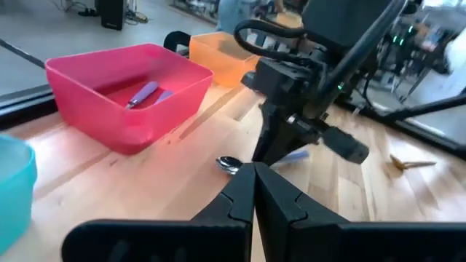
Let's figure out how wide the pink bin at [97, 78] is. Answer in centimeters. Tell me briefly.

The pink bin at [97, 78] is approximately 18.7 cm in width.

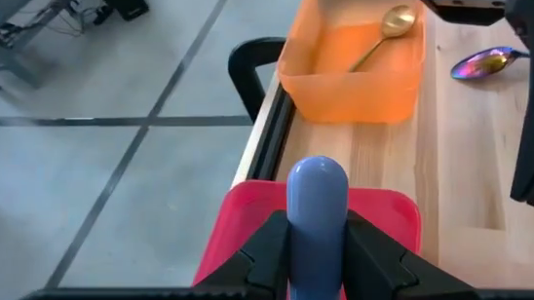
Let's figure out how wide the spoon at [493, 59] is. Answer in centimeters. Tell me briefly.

The spoon at [493, 59] is approximately 2.3 cm in width.

